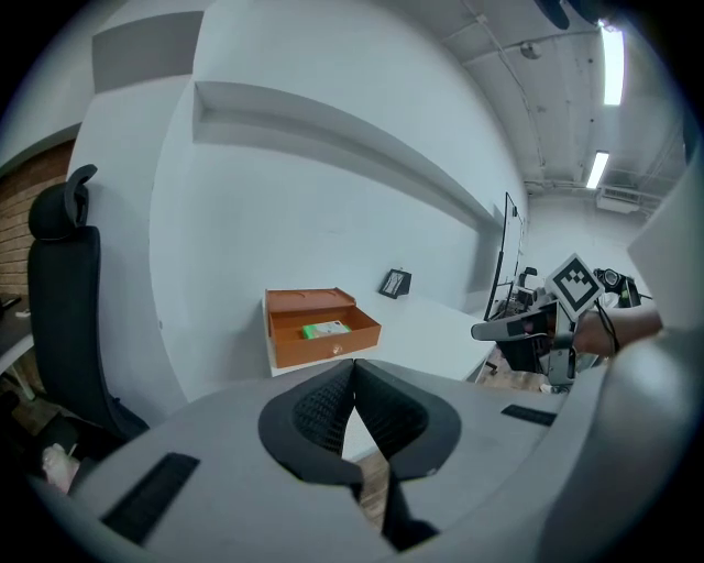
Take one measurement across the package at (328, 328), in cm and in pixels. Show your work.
Real span ~ 12.8 cm
Edges: (302, 333), (347, 326)
Apparent span = sqrt((347 - 302)**2 + (333 - 326)**2) = 46 px
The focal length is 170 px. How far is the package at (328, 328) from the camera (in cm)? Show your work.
Depth = focal length * real span / apparent span = 170 * 12.8 / 46 = 47.3 cm
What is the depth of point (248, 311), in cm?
66.0
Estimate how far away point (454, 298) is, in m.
1.645
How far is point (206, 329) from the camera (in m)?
0.572
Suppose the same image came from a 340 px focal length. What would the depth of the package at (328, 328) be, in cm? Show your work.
Depth = focal length * real span / apparent span = 340 * 12.8 / 46 = 94.6 cm
